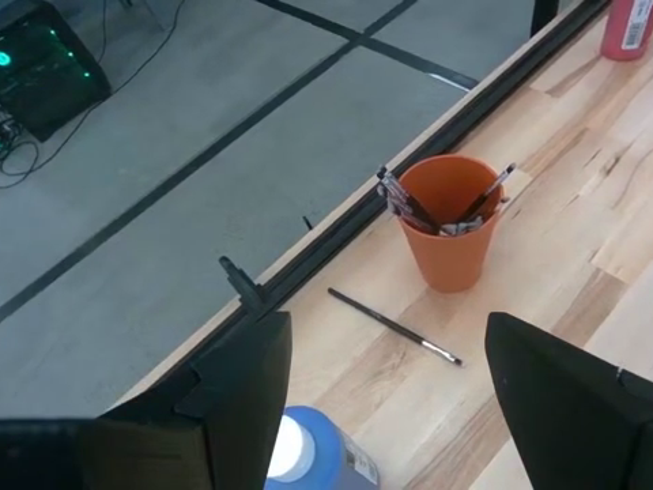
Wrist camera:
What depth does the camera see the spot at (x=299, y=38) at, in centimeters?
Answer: 238.0cm
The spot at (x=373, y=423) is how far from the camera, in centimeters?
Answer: 35.1cm
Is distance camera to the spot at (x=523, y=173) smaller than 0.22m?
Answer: no
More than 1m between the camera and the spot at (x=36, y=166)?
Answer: yes
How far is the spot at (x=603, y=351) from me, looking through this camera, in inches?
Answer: 13.1in
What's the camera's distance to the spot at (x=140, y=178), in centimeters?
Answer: 204.2cm
